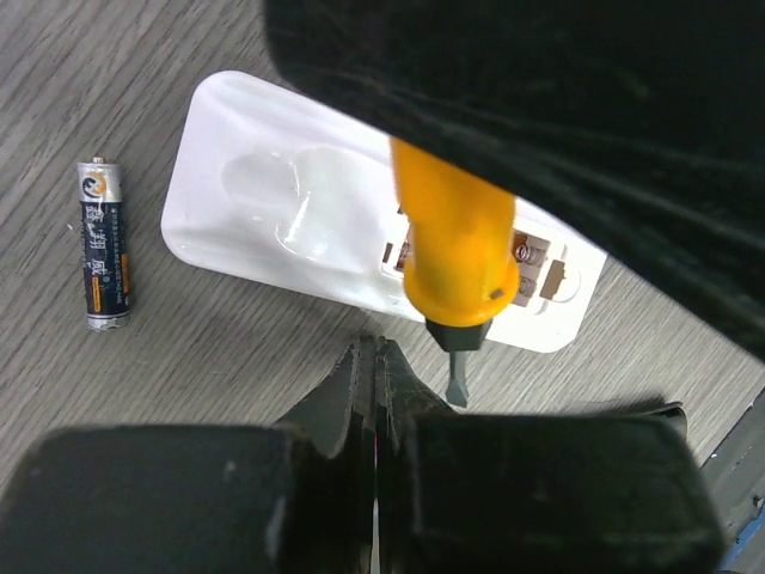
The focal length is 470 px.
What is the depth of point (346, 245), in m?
0.125
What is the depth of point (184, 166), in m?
0.108
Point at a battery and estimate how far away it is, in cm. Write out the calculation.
Pixel: (104, 262)
Edges: (100, 158), (108, 328)
Size in the image = √((108 − 100)² + (328 − 158)²) = 170 px
True size ≈ 4.2 cm
Depth = focal length × true size ÷ size in the image = 470 × 4.2 ÷ 170 = 11.6 cm
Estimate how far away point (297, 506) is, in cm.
3.4
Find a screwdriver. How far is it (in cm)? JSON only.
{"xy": [460, 269], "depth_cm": 6.6}
